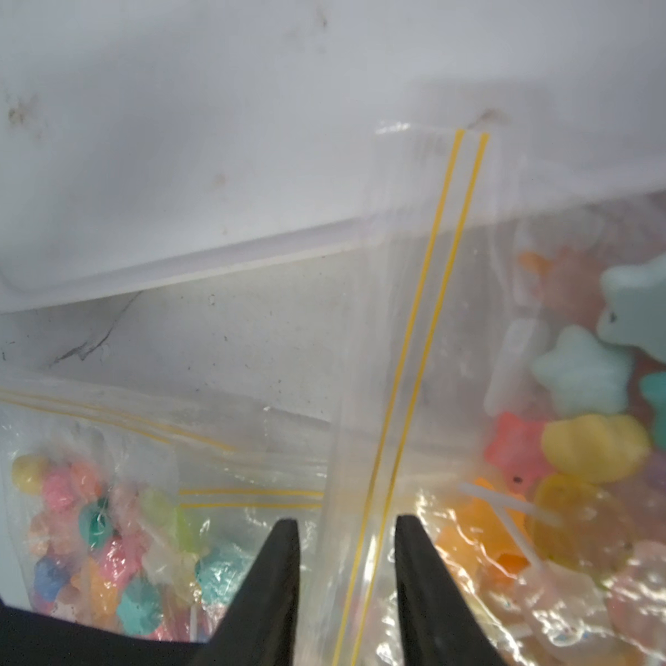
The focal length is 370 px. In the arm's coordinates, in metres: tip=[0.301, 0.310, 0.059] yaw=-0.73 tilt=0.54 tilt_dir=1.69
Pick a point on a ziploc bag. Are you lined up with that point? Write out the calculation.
Ziploc bag: at (614, 491)
Spot straight below the gripper: (393, 467)
Offset right in the image ≈ 0.062 m
Offset up in the image ≈ 0.012 m, after correcting for the viewing angle (in raw pixels, the point is below the landing spot)
Image right, in the arm's axes = (cos(yaw), sin(yaw)) = (cos(-0.73), sin(-0.73)) = (0.745, -0.667)
Image up, in the arm's axes = (-sin(yaw), cos(yaw)) = (0.667, 0.745)
Move = offset right × image right + offset up × image up = 0.062 × (0.745, -0.667) + 0.012 × (0.667, 0.745) = (0.054, -0.032) m
New position = tip + move = (0.301, 0.310) + (0.054, -0.032) = (0.355, 0.278) m
Distance to move = √(0.054² + (-0.032)²) = 0.063 m
Lined up (within 0.02 m)? 0.063 ≥ 0.02, so no
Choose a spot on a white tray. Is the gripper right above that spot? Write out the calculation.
White tray: at (151, 135)
Spot straight below the gripper: (393, 467)
Offset right in the image ≈ -0.104 m
Offset up in the image ≈ 0.116 m
Image right, in the arm's axes = (cos(yaw), sin(yaw)) = (cos(-0.73), sin(-0.73)) = (0.745, -0.667)
Image up, in the arm's axes = (-sin(yaw), cos(yaw)) = (0.667, 0.745)
Move = offset right × image right + offset up × image up = -0.104 × (0.745, -0.667) + 0.116 × (0.667, 0.745) = (0.000, 0.156) m
New position = tip + move = (0.301, 0.310) + (0.000, 0.156) = (0.301, 0.466) m
Distance to move = √(0.000² + 0.156²) = 0.156 m
Lined up (within 0.02 m)? 0.156 ≥ 0.02, so no
